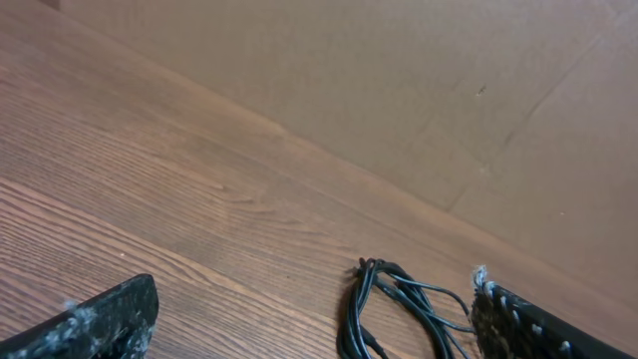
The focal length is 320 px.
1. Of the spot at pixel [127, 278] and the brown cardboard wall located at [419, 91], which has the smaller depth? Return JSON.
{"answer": "spot at pixel [127, 278]"}
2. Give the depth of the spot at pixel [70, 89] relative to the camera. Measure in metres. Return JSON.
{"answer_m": 0.399}
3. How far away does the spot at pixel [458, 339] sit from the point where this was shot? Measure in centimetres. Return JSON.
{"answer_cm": 36.6}
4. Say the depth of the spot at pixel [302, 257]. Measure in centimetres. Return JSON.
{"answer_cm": 35.6}
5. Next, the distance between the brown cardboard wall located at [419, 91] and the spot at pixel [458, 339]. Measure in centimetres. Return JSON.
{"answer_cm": 38.7}
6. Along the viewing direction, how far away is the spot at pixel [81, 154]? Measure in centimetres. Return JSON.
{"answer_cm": 32.4}
